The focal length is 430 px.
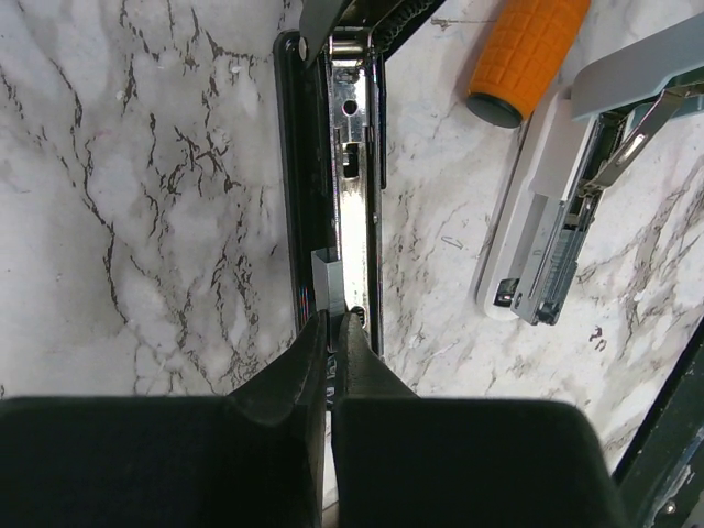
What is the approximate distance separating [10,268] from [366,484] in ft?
0.51

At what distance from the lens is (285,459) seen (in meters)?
0.06

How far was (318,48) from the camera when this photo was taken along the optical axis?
114 mm

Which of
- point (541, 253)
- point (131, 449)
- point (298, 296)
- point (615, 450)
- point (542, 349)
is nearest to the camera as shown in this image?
point (131, 449)

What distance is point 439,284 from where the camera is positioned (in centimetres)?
19.7

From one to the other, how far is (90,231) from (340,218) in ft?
0.27

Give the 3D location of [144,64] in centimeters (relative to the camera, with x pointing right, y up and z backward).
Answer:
(-6.3, 6.1, -12.7)

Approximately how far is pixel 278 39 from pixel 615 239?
0.20 meters

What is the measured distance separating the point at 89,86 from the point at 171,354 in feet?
0.32

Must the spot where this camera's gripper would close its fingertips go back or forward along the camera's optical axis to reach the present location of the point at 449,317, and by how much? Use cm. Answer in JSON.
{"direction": "forward", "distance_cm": 5.8}

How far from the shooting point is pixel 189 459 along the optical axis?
0.03 meters

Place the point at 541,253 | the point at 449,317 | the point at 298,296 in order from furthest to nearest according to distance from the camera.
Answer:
the point at 449,317 → the point at 541,253 → the point at 298,296

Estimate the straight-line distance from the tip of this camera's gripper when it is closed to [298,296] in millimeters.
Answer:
18

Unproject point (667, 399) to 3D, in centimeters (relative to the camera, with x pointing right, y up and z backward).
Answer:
(23.3, -9.7, -31.8)

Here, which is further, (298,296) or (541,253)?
(541,253)

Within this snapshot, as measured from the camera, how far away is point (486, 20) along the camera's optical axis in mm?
157

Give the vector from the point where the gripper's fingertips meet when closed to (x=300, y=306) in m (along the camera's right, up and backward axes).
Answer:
(-0.013, 0.005, -0.007)

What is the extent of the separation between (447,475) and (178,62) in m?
0.14

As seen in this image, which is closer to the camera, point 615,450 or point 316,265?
point 316,265

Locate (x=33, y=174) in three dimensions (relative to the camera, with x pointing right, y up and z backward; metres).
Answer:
(-0.097, 0.029, -0.128)

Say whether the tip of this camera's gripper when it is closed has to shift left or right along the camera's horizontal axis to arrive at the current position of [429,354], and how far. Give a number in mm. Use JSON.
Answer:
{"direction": "right", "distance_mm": 43}

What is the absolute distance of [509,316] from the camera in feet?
0.68

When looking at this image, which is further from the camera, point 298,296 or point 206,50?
point 298,296

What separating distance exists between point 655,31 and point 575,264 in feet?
0.35

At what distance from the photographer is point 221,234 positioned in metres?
0.15

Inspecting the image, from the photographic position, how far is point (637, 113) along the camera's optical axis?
0.490 feet

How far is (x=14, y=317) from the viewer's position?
14.2 centimetres
